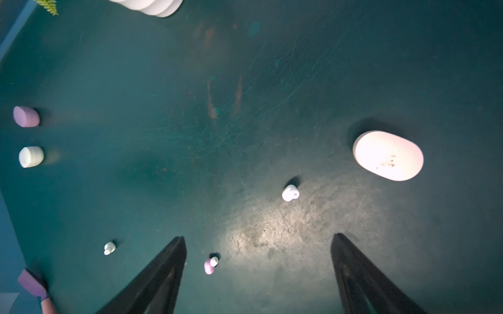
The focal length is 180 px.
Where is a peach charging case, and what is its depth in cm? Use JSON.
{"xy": [388, 155], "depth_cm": 17.5}
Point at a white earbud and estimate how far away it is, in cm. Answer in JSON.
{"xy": [290, 193], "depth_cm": 22.3}
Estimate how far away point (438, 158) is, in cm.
18.4
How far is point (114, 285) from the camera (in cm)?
39.4
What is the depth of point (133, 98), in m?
0.32
